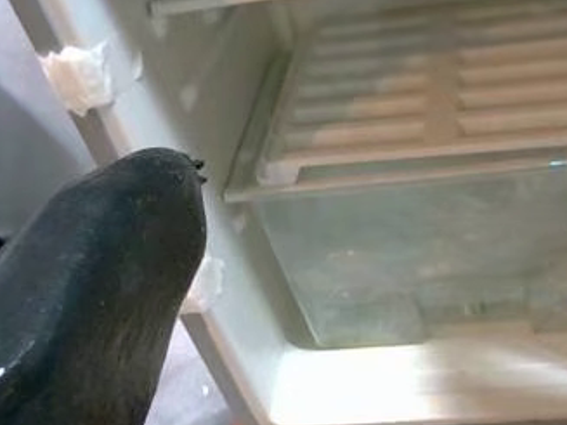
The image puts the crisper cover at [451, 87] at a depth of 0.615 meters.
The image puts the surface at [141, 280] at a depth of 0.082 meters.
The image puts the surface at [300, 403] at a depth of 0.726 meters.
